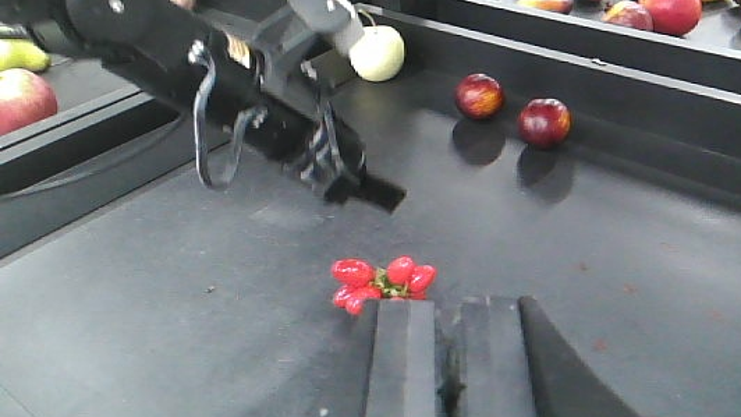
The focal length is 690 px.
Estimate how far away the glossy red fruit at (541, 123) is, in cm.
79.6
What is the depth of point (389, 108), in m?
0.933
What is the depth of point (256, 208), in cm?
74.1
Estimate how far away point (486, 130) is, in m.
0.876
